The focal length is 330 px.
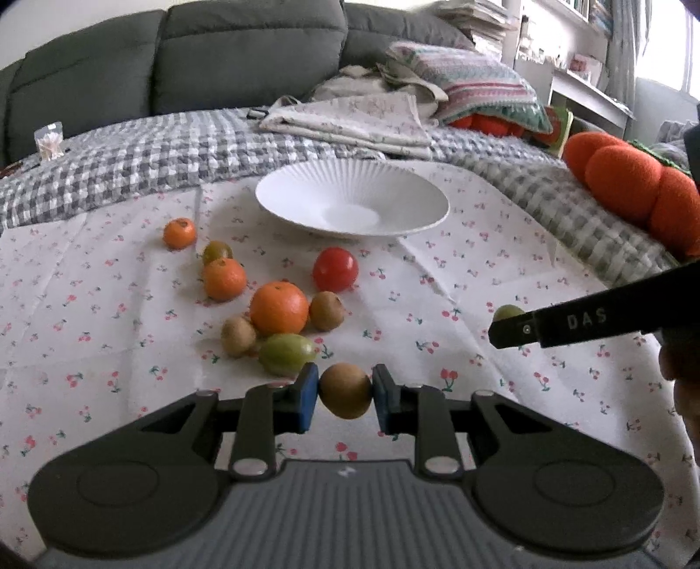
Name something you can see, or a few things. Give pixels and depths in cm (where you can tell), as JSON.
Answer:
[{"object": "white plate", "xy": [280, 209]}, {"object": "brown kiwi", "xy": [346, 391], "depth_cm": 12.7}]

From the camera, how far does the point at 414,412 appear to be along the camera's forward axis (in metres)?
0.095

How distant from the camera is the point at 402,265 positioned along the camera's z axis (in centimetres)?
31.4

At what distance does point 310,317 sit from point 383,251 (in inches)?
5.12

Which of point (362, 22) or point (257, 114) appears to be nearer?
point (257, 114)

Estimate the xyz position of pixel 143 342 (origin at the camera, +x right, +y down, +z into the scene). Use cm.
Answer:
(-15.4, 3.7, 21.3)

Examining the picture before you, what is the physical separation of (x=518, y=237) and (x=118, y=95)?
1087 mm

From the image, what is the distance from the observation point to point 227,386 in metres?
0.195

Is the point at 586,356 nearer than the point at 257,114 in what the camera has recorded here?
Yes

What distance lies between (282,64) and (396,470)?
3.383 ft

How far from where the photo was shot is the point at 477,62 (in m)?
0.649

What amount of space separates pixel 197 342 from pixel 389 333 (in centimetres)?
14.2

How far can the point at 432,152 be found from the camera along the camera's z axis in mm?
556

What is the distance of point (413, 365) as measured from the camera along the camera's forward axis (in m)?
0.218

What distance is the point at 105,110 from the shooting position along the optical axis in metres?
0.661

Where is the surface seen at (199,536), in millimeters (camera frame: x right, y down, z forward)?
(-24, 40, 39)

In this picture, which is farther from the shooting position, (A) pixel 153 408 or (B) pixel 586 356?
(B) pixel 586 356

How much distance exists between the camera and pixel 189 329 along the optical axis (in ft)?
0.755
